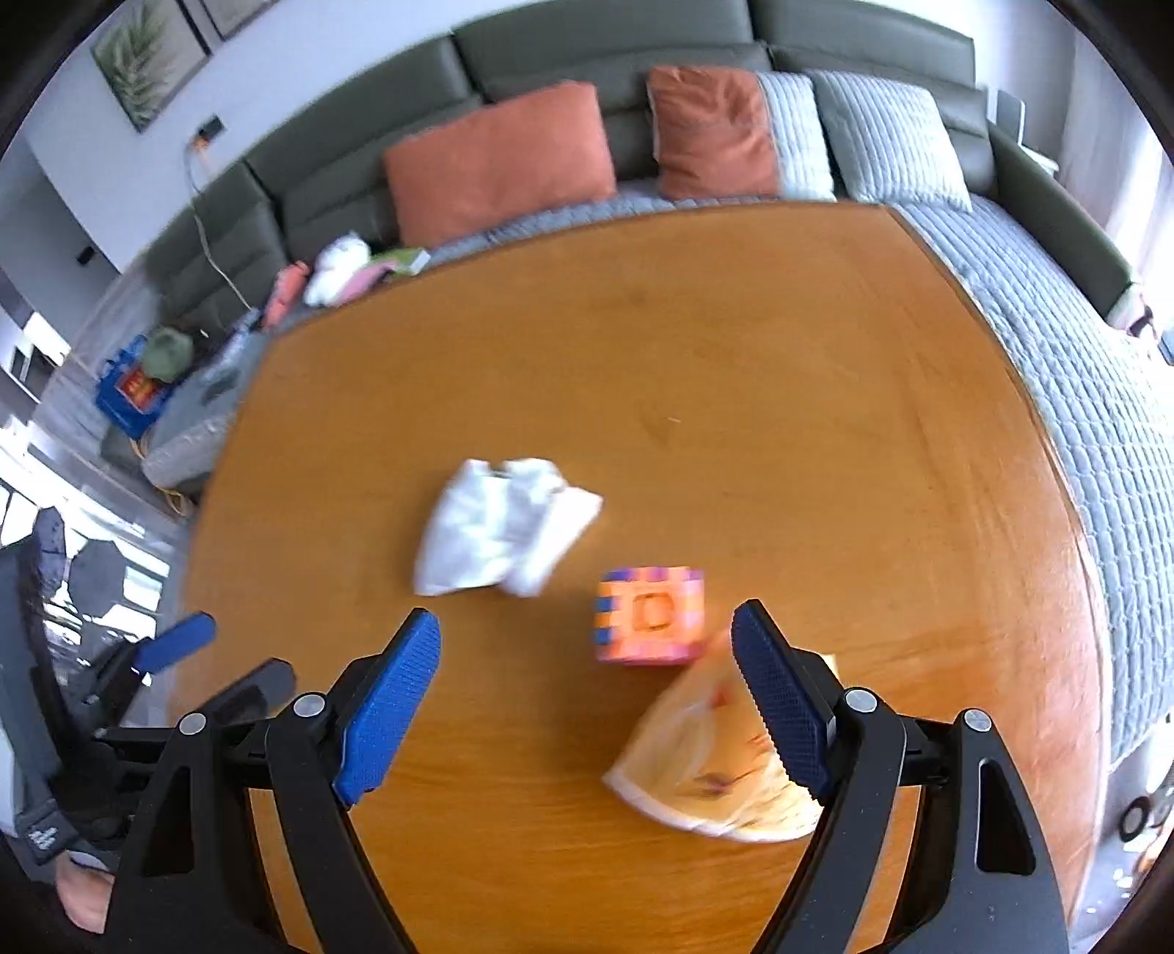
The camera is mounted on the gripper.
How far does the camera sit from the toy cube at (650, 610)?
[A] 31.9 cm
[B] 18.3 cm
B
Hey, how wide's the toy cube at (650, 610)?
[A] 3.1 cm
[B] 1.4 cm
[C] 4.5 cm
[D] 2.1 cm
C
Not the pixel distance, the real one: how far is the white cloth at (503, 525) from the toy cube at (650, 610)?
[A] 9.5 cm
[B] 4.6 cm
A
